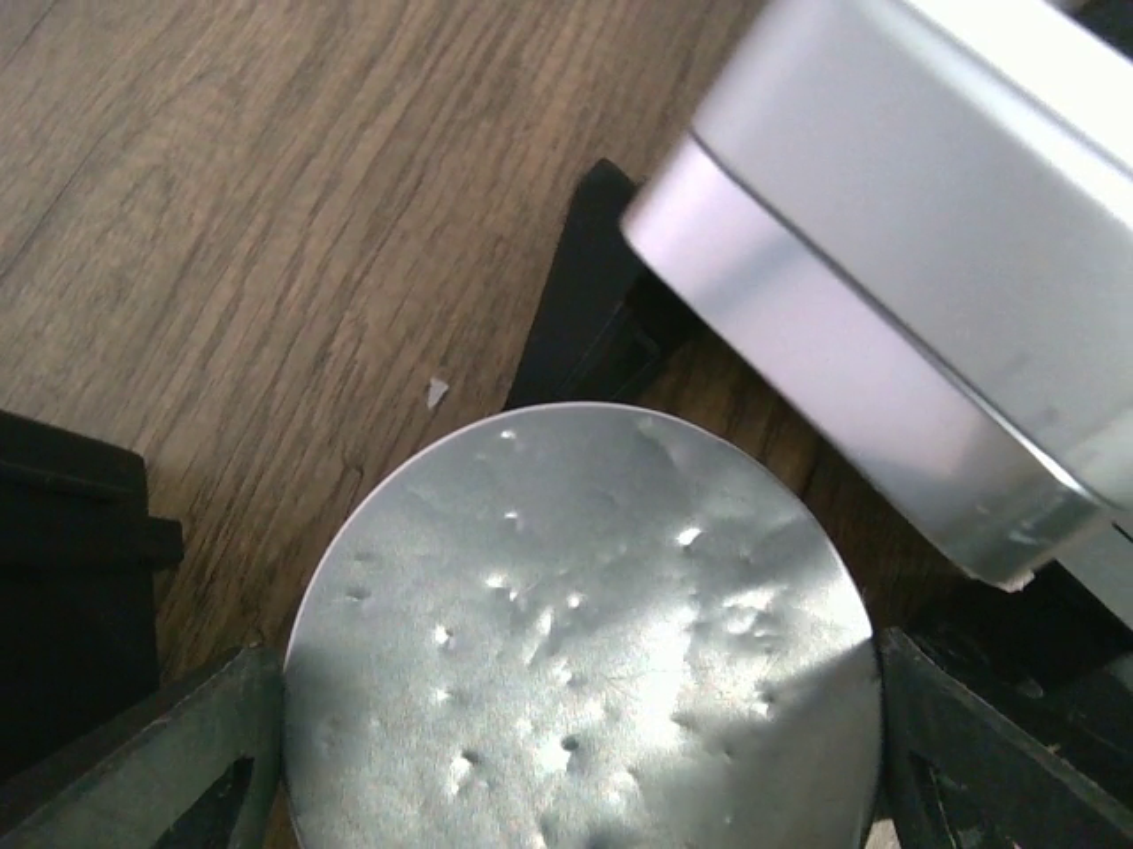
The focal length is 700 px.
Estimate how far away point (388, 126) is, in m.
0.20
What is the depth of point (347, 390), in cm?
17.8
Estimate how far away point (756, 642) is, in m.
0.09
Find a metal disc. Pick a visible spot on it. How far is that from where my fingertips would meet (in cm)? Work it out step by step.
Where the fingertips would meet: pixel (578, 683), depth ≈ 9.5 cm
Metal disc: pixel (585, 635), depth ≈ 9.6 cm
Forward = object depth − fingertip depth = 9.6 − 9.5 = 0.1 cm
Right of the fingertips ≈ 0.1 cm
Down from the fingertips ≈ -0.6 cm
Total distance = √(forward² + right² + down²) = √(0.1² + 0.1² + (-0.6)²) = 0.6 cm
